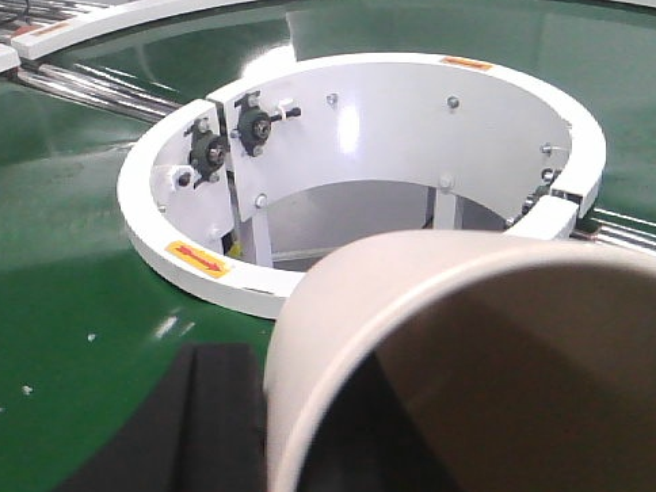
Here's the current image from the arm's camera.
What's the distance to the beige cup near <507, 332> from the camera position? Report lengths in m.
0.167 meters.

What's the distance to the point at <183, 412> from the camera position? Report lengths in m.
0.096 meters.

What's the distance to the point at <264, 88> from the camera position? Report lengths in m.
1.072 meters.

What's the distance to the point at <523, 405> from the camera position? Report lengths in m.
0.161 meters.

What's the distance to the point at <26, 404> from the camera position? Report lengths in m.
0.588 meters.

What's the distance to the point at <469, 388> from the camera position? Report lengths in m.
0.175 meters.

